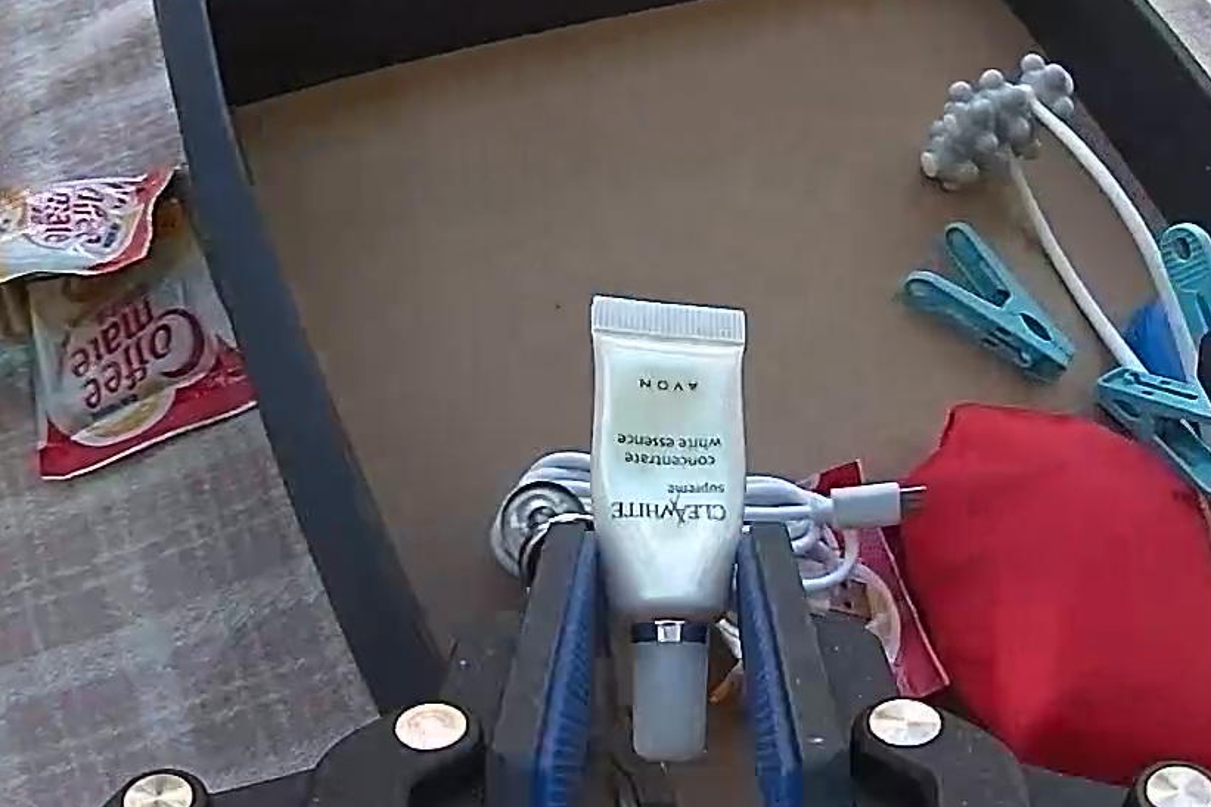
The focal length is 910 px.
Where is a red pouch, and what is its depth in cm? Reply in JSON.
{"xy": [1065, 574], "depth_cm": 17.8}
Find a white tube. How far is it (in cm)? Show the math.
Pixel: (671, 468)
Endpoints: (596, 528), (739, 528)
Span in the image = 739 - 596 = 143 px
True span ≈ 2.0 cm
Depth = focal length × true span / span in the image = 910 × 2.0 / 143 = 12.7 cm
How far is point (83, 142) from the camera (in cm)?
22.3
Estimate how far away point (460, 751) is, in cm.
7.4
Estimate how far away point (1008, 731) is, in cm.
15.4
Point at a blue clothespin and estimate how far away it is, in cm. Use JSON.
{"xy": [983, 301], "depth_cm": 24.6}
